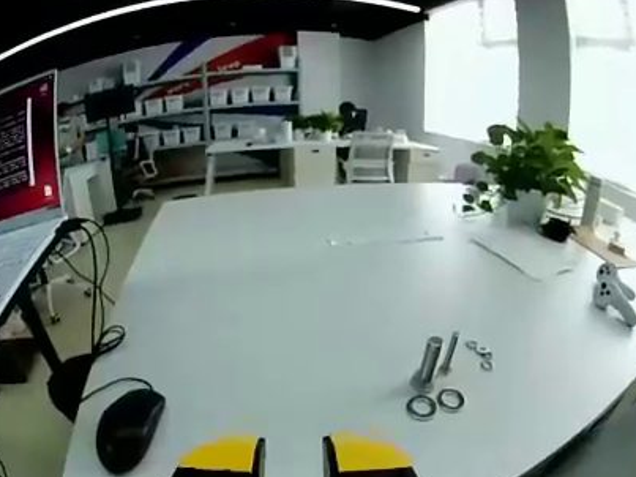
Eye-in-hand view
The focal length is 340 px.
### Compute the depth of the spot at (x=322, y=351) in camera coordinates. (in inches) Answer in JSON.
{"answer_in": 16.6}

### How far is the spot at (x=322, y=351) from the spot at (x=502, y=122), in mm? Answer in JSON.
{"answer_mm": 3241}

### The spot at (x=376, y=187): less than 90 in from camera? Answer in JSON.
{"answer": true}

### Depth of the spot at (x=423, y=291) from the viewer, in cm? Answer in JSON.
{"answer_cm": 56.7}

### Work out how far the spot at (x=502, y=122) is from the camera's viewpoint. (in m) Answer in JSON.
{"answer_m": 2.774}

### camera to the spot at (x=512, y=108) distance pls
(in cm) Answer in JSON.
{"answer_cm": 260.4}

